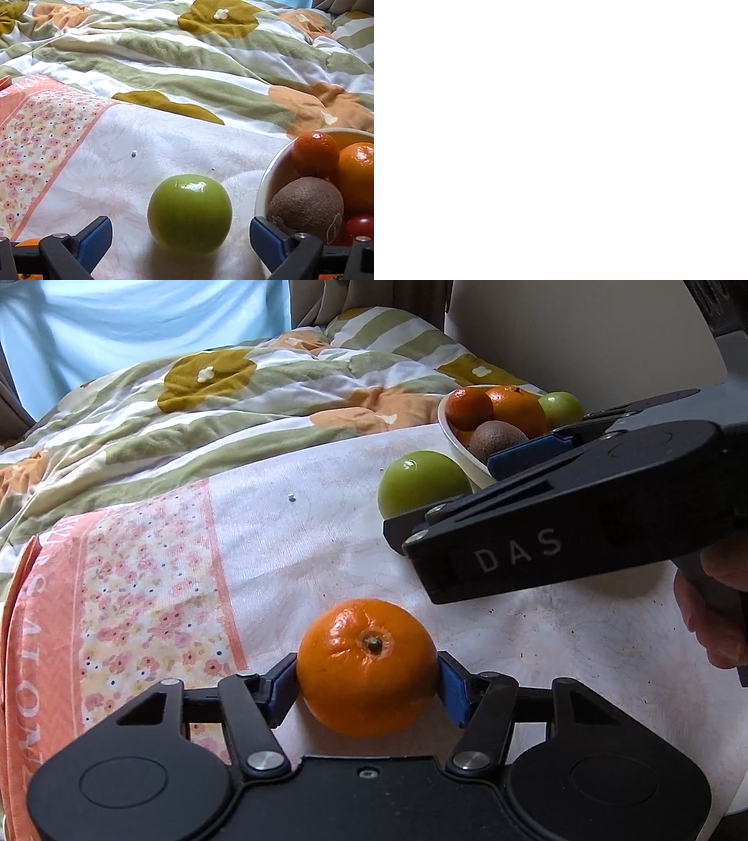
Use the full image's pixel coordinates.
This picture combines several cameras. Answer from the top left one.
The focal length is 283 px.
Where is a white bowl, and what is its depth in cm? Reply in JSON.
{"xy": [264, 186], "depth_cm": 18.6}
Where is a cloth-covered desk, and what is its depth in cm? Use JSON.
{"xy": [137, 148], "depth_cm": 25.8}
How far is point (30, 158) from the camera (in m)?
0.250
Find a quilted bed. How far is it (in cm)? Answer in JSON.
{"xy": [175, 47], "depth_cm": 70.9}
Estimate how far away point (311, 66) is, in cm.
63.4
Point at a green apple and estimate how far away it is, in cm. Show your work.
Pixel: (189, 214)
Edge pixels: (147, 210), (232, 218)
Size in pixels = sqrt((232 - 147)^2 + (218 - 210)^2) = 85 px
Actual size ≈ 5.4 cm
Distance from the camera = focal length * actual size / size in pixels = 283 * 5.4 / 85 = 18.0 cm
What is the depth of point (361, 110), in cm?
54.1
